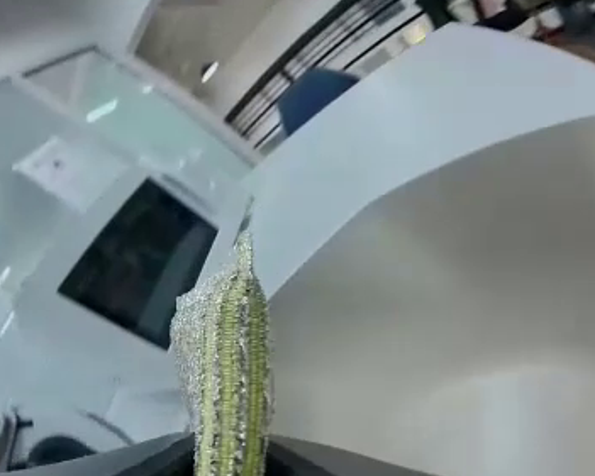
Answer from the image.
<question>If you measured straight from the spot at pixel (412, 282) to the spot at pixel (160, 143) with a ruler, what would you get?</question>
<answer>193.0 cm</answer>
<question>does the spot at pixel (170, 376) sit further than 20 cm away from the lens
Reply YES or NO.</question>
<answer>YES</answer>
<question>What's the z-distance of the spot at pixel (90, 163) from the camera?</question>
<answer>116.3 cm</answer>
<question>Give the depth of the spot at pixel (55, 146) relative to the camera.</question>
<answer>103.1 cm</answer>
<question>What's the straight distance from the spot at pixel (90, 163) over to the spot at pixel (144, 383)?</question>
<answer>143.9 cm</answer>
